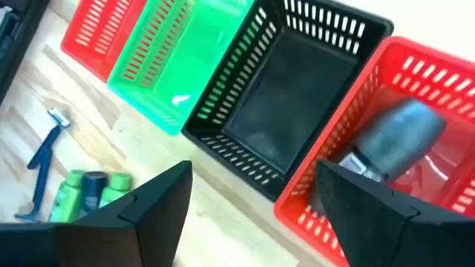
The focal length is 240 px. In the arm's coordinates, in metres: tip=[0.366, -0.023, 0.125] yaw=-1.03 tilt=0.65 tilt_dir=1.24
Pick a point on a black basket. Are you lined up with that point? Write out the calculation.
Black basket: pixel (297, 81)
Where the gripper would land, going straight down: (297, 168)
Error right in the picture ≈ -0.009 m
Error up in the picture ≈ 0.085 m
Picture right, in the arm's axes = (cos(yaw), sin(yaw)) = (cos(-1.03), sin(-1.03)) = (0.515, -0.857)
Picture up, in the arm's axes = (-sin(yaw), cos(yaw)) = (0.857, 0.515)
Move = error right * picture right + error up * picture up = -0.009 * (0.515, -0.857) + 0.085 * (0.857, 0.515) = (0.068, 0.051) m
New position = tip + move = (0.366, -0.023) + (0.068, 0.051) = (0.434, 0.028) m
Length of the move = sqrt(0.068^2 + 0.051^2) = 0.085 m
Lined up (within 0.02 m)? 0.085 >= 0.02, so no
